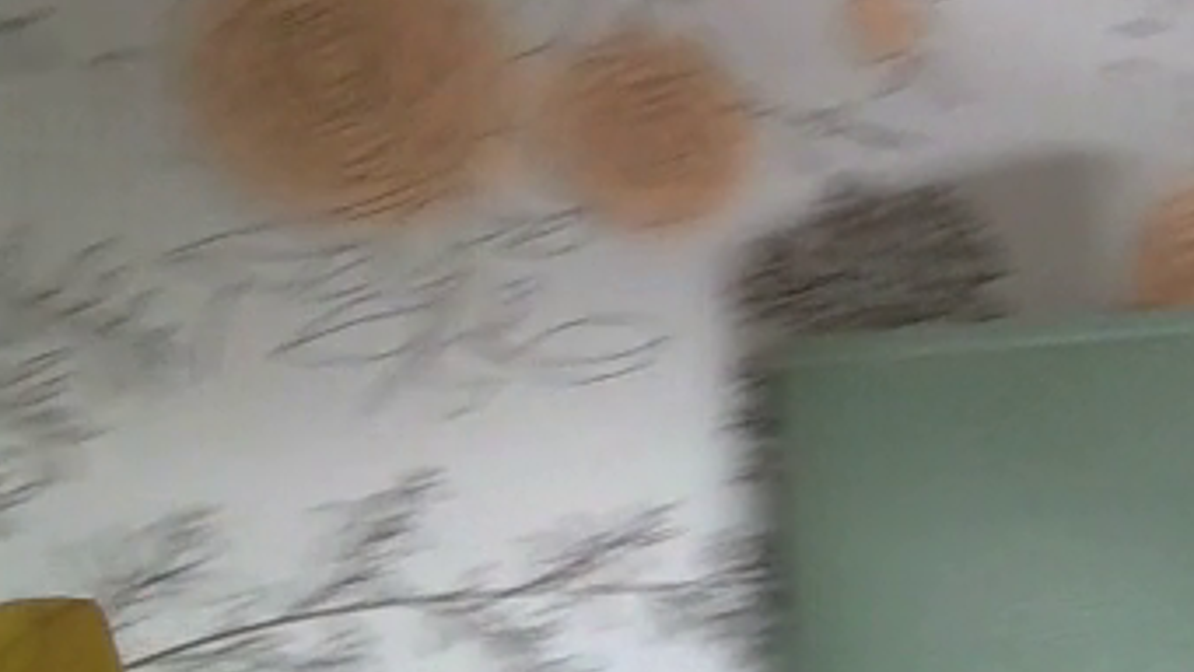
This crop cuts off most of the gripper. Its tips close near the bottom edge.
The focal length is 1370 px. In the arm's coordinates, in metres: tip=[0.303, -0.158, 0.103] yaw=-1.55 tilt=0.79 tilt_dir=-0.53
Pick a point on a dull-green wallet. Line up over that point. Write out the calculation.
Dull-green wallet: at (1076, 659)
Spot straight below the gripper: (460, 555)
Gap right in the image ≈ 0.070 m
Gap up in the image ≈ -0.013 m
Image right, in the arm's axes = (cos(yaw), sin(yaw)) = (cos(-1.55), sin(-1.55)) = (0.021, -1.000)
Image up, in the arm's axes = (-sin(yaw), cos(yaw)) = (1.000, 0.021)
Move = gap right * image right + gap up * image up = 0.070 * (0.021, -1.000) + (-0.013) * (1.000, 0.021) = (-0.012, -0.070) m
Goal = tip + move = (0.303, -0.158) + (-0.012, -0.070) = (0.291, -0.228) m
Length of the move = sqrt((-0.012)^2 + (-0.070)^2) = 0.071 m
Already lined up (within 0.02 m)? 0.071 >= 0.02, so no
